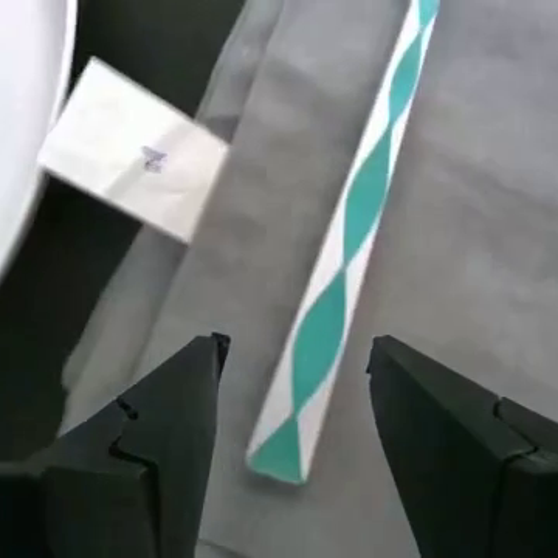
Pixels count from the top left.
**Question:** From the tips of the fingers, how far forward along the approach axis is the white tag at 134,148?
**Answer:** 1.8 centimetres

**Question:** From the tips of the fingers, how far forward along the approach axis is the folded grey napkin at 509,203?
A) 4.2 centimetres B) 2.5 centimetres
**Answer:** B

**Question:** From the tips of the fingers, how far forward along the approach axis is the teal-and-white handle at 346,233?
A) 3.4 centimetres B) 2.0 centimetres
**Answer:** B

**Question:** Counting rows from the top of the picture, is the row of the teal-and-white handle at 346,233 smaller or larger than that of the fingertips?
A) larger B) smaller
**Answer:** B

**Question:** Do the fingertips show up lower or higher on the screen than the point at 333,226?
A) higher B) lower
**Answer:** B

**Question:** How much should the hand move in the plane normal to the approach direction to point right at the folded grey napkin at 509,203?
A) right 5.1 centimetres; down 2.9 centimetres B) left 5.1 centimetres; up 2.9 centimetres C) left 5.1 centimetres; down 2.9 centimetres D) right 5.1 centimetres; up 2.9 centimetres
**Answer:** D

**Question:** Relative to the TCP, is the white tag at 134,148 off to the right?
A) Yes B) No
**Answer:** B

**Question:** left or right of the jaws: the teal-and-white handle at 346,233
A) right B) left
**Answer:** A

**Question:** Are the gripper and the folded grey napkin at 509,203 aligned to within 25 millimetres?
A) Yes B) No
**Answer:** B

